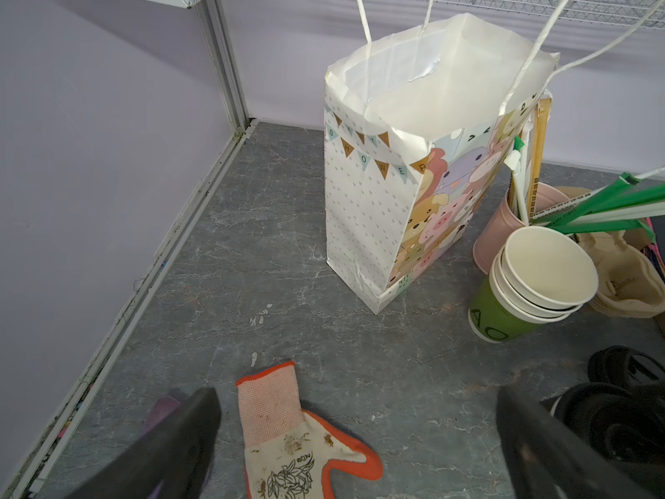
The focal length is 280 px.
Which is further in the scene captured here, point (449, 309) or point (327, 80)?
point (449, 309)

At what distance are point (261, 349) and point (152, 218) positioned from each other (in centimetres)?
29.4

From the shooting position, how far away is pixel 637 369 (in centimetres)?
32.2

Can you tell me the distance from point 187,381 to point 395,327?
0.882ft

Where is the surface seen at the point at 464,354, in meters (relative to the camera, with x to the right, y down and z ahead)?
(0.177, 0.130, 0.364)

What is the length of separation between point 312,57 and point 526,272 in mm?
531

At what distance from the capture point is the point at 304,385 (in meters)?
0.348

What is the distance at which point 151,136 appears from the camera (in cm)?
45.9

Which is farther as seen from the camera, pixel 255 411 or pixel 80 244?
pixel 80 244

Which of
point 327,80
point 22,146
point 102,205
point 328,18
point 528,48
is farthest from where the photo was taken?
point 328,18

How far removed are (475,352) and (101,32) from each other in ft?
2.006

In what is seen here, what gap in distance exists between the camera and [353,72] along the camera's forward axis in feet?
0.817

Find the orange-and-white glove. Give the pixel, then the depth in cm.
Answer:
[288, 441], 30.2 cm

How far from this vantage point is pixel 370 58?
0.256 m

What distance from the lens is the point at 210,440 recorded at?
96 mm

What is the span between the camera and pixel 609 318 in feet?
1.262

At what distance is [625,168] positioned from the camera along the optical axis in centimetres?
58.6

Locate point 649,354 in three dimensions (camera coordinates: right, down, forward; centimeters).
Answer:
(43.5, 13.5, 35.6)
